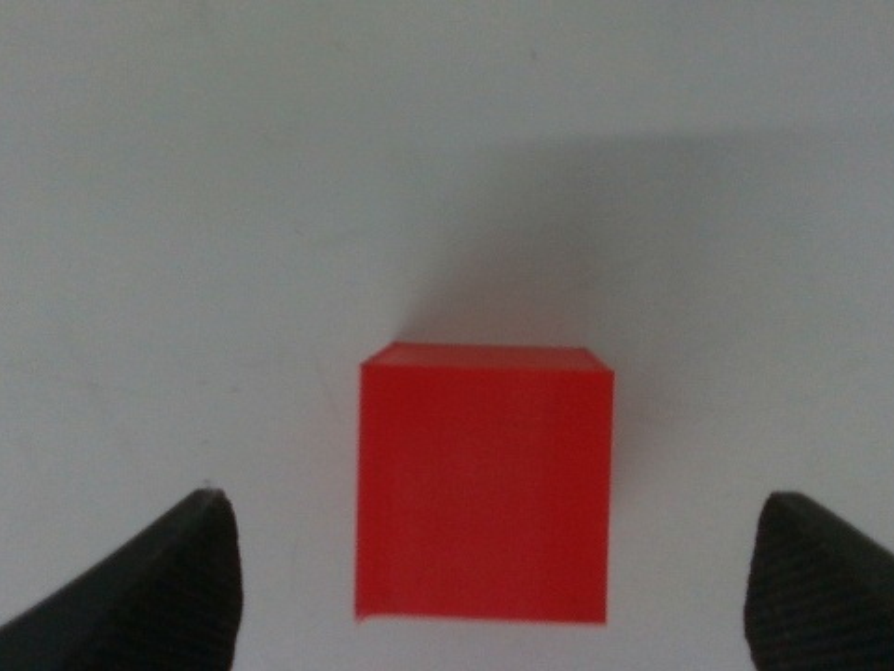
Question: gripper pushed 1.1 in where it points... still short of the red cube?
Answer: yes

